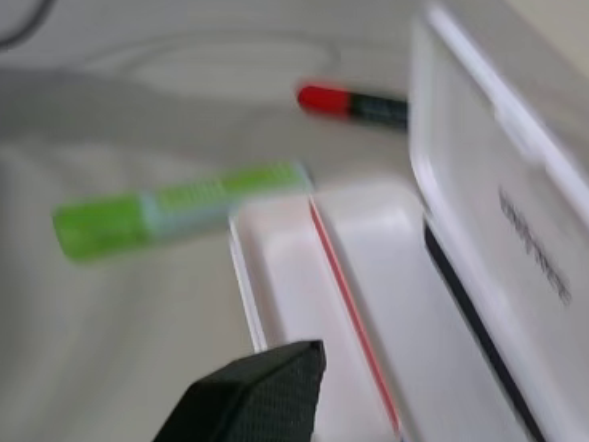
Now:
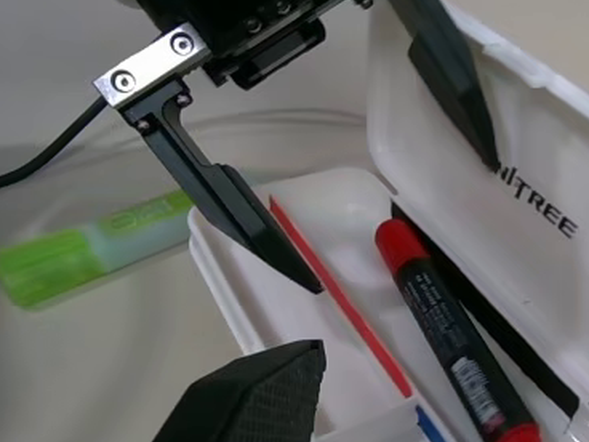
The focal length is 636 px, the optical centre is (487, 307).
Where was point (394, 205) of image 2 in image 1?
[426, 226]
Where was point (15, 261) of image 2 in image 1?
[71, 215]
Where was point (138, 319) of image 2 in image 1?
[170, 291]
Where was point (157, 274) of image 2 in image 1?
[196, 252]
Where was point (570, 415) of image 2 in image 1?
out of view
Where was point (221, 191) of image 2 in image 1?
moved
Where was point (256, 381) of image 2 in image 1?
on the gripper
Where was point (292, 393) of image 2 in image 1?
on the gripper
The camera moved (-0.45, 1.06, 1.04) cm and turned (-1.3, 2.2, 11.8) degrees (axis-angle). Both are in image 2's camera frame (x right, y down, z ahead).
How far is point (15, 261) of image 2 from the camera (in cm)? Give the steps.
Match in image 1: (71, 215)
Lens distortion: too large to triangulate
Depth by eye ≈ 23.7 cm
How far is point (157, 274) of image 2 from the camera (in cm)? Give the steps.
Match in image 1: (196, 252)
Lens distortion: small
Without the rotation = (196, 252) rotated by (1.3, -2.2, -11.8) degrees = (159, 301)
Parallax in y = 301 − 274 = 27 px
Pixels from centre = 301 − 307 = -6 px
Depth = (focal length × move down − pixels from centre × move ahead) / parallax = (636 × 1.06 − (-6) × 1.04) / 27 = (674.16 − (-6.24)) / 27 = 680.4 / 27 = 25.2 cm
